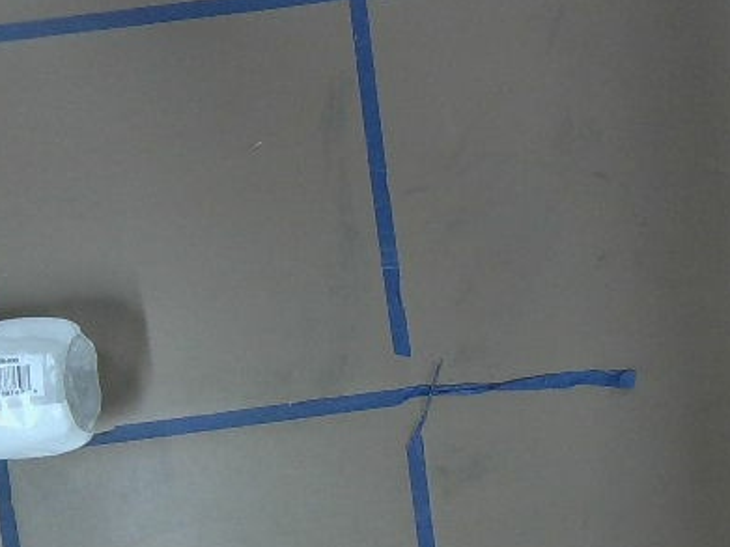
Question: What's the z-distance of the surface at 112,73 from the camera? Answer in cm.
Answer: It's about 51.5 centimeters away.

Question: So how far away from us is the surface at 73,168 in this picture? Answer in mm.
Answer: 515 millimeters.

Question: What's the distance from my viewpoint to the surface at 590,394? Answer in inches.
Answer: About 20.2 inches from the camera.

